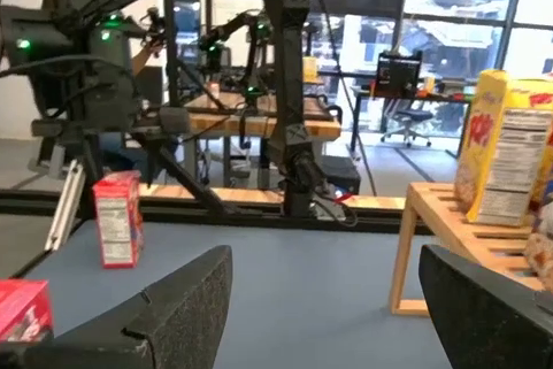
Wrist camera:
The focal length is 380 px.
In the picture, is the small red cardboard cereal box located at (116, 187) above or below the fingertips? The small red cardboard cereal box located at (116, 187) appears above the fingertips in the picture.
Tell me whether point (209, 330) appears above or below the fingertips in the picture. Point (209, 330) appears below the fingertips in the picture.
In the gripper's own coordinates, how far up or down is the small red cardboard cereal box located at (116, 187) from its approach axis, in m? The TCP, moving up or down in the tool frame to center on the small red cardboard cereal box located at (116, 187), needs to go 0.096 meters down.
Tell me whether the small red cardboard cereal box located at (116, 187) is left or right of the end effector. Should be left.
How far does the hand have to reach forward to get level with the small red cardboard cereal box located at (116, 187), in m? The small red cardboard cereal box located at (116, 187): 0.359 meters.
